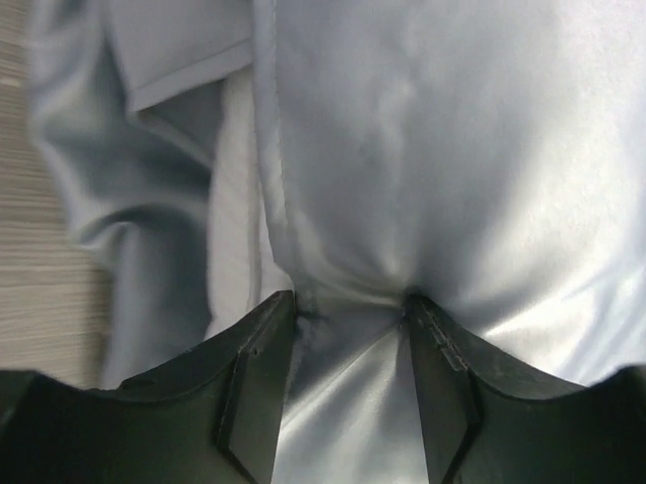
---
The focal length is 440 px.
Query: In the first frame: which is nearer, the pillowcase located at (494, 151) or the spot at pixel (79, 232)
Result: pillowcase located at (494, 151)
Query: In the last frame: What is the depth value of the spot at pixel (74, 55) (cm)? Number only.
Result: 19.0
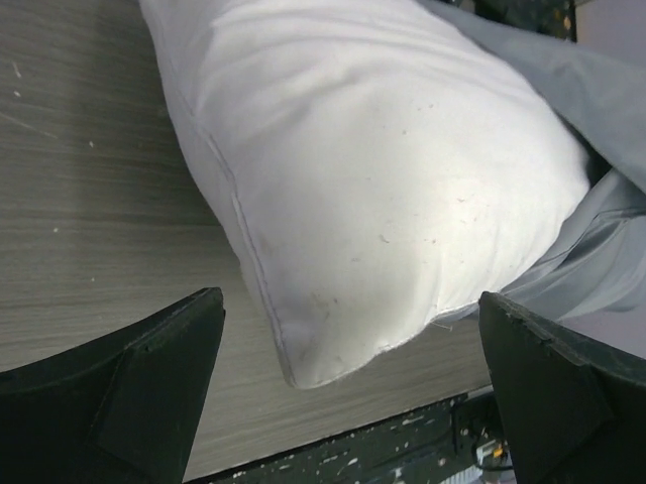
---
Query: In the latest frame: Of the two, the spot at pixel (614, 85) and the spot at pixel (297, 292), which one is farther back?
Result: spot at pixel (614, 85)
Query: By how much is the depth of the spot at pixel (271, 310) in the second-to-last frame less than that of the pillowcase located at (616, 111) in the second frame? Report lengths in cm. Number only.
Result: 16.0
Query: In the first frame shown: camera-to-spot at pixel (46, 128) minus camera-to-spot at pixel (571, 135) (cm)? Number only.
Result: 2.5
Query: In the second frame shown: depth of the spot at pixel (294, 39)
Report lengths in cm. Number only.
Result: 20.7
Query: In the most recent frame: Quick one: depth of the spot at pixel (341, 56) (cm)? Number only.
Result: 20.8
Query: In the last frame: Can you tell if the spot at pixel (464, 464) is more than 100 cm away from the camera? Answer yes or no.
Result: no
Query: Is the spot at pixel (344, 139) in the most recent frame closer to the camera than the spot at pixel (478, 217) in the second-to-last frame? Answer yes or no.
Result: no
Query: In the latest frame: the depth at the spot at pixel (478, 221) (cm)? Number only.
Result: 20.0
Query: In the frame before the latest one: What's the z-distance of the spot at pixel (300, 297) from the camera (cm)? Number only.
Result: 13.9
